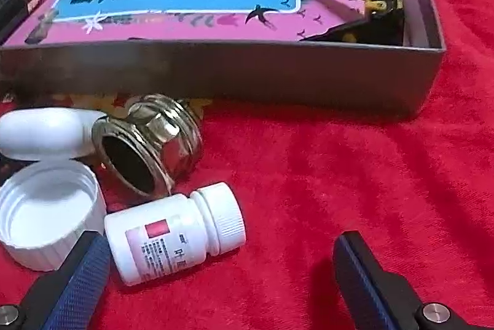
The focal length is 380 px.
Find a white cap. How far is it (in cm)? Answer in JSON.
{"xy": [219, 199], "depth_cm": 13.0}
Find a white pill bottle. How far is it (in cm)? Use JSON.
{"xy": [157, 237], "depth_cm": 11.9}
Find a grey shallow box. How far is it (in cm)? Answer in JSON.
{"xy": [321, 74], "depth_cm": 15.2}
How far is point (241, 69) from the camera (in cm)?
15.8
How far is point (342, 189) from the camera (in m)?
0.14
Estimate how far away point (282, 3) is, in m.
0.20
